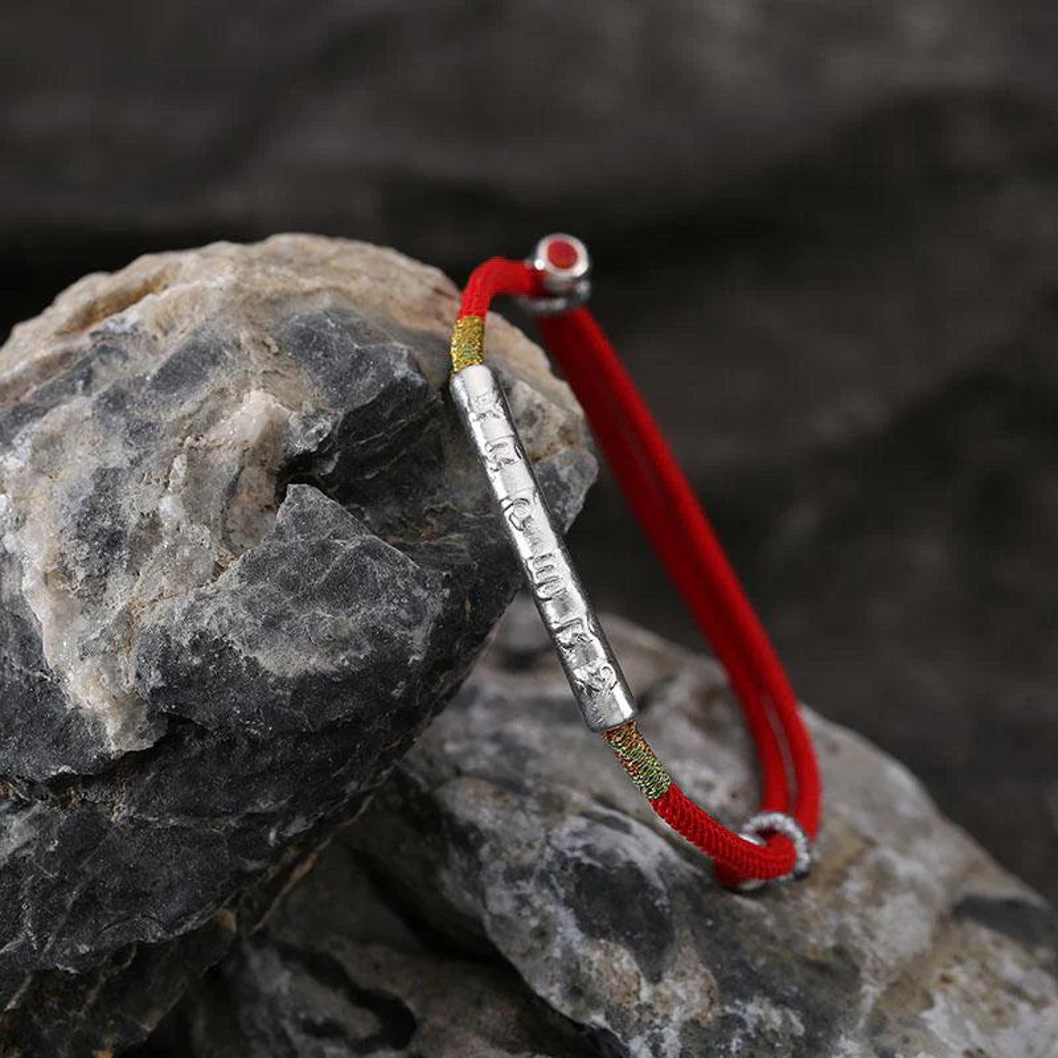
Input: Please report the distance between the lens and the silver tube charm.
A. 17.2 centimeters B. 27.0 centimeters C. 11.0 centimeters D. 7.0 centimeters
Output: A
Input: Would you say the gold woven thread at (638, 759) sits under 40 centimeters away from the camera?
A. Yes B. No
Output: A
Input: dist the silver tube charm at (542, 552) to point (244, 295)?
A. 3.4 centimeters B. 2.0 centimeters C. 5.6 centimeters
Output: A
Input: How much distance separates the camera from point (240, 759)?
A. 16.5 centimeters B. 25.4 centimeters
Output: A
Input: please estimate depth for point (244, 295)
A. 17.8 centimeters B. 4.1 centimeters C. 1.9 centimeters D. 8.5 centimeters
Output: A
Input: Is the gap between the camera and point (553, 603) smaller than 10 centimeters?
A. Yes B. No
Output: B
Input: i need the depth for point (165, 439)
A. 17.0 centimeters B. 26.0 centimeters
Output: A
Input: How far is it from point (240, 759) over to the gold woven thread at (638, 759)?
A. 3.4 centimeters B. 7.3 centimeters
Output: A
